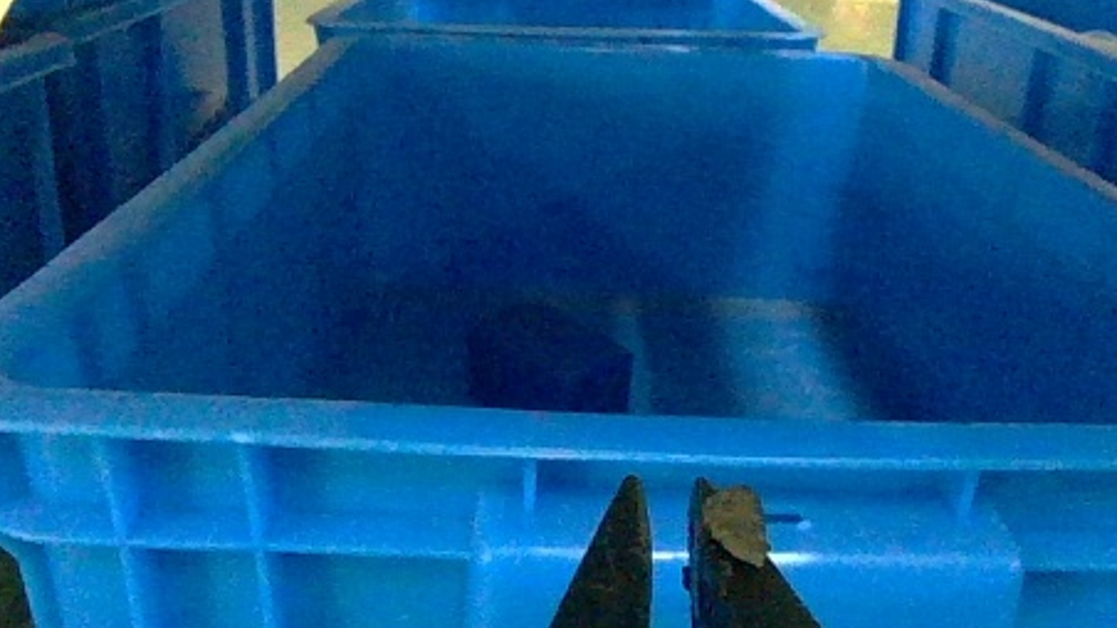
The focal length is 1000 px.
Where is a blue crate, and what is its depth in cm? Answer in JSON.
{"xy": [544, 3], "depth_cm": 98.4}
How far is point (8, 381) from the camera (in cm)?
18.6
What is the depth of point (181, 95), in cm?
75.3
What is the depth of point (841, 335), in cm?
58.2
